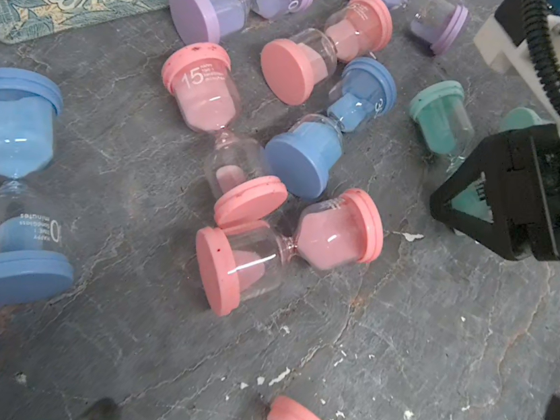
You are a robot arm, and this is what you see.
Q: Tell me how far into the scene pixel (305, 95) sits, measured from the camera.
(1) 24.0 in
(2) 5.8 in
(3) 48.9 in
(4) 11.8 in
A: 4
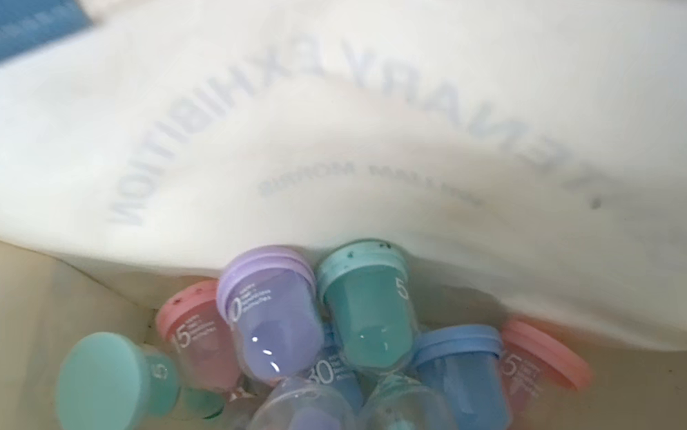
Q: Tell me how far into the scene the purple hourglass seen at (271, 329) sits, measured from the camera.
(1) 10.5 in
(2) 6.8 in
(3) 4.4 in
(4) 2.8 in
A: 2
